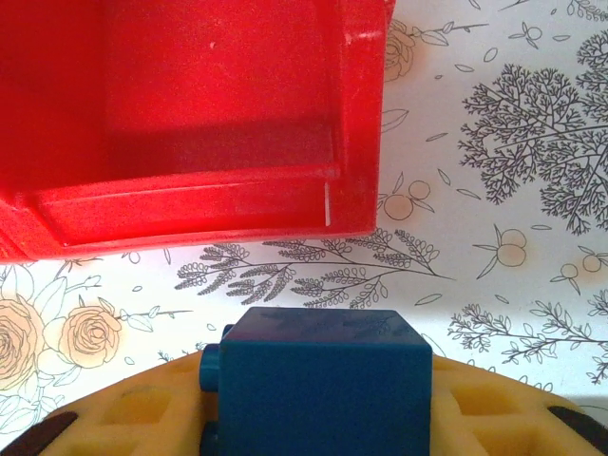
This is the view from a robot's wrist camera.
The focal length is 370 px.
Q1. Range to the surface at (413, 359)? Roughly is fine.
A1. Estimated at 3 inches.

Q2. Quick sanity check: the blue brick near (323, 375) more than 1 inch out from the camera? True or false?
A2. True

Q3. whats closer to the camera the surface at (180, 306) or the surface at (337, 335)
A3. The surface at (337, 335), by the look of it.

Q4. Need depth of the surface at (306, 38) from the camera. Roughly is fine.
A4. 6 inches, roughly.

